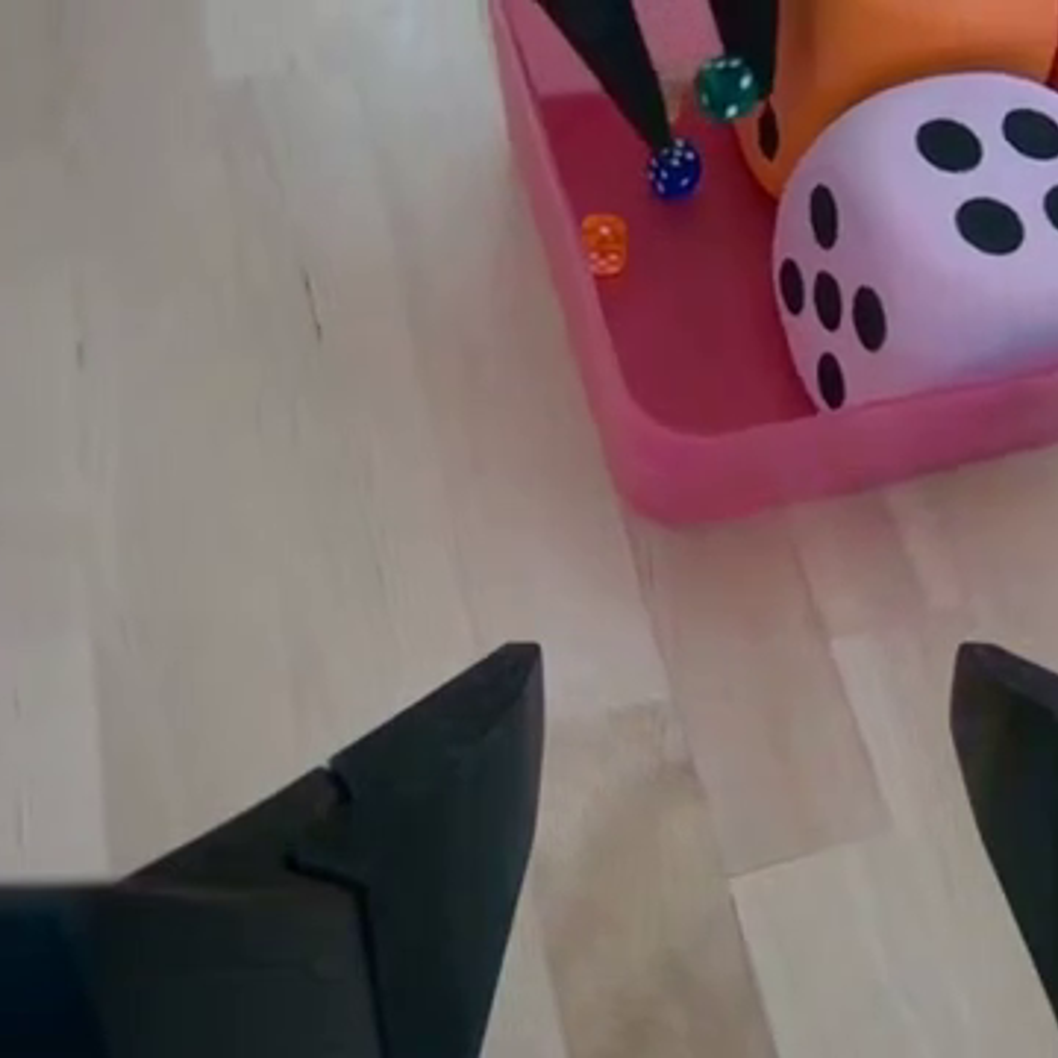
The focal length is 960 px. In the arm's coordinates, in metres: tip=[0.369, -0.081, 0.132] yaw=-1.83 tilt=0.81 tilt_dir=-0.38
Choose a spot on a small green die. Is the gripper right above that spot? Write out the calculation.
Small green die: at (733, 92)
Where the gripper would land: (633, 847)
Offset right in the image ≈ 0.018 m
Offset up in the image ≈ 0.204 m
Image right, in the arm's axes = (cos(yaw), sin(yaw)) = (cos(-1.83), sin(-1.83)) = (-0.256, -0.967)
Image up, in the arm's axes = (-sin(yaw), cos(yaw)) = (0.967, -0.256)
Move = offset right × image right + offset up × image up = 0.018 × (-0.256, -0.967) + 0.204 × (0.967, -0.256) = (0.193, -0.070) m
New position = tip + move = (0.369, -0.081) + (0.193, -0.070) = (0.562, -0.151) m
Length of the move = √(0.193² + (-0.070)²) = 0.205 m
Lined up (within 0.02 m)? 0.205 ≥ 0.02, so no
